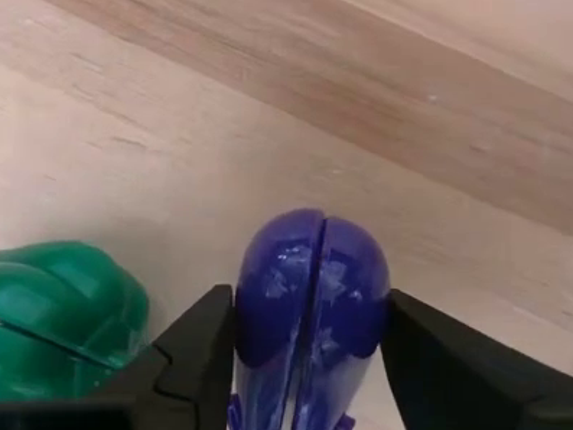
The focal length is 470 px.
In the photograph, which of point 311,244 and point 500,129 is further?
point 500,129

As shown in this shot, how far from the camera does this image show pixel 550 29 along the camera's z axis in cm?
10.4

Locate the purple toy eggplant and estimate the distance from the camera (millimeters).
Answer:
[311,312], 85 millimeters

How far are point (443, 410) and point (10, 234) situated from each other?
0.118 m

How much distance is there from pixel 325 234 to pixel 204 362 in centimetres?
3.3

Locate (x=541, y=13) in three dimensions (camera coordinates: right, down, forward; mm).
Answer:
(54, -43, 104)

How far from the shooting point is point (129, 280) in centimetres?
10.5

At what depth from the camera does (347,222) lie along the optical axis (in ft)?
0.301

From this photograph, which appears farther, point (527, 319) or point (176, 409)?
point (527, 319)

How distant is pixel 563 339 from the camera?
116 mm

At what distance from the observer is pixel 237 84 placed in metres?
0.113

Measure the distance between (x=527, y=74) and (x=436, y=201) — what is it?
33mm

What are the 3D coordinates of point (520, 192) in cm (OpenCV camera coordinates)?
(5.4, -0.5, 11.1)

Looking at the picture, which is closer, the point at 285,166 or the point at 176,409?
the point at 176,409

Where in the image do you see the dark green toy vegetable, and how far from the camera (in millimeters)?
(36, 319), 86 millimeters

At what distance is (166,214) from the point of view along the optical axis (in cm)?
12.1

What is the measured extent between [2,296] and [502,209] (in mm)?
110

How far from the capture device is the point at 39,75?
11.8 cm

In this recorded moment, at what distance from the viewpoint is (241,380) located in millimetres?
96
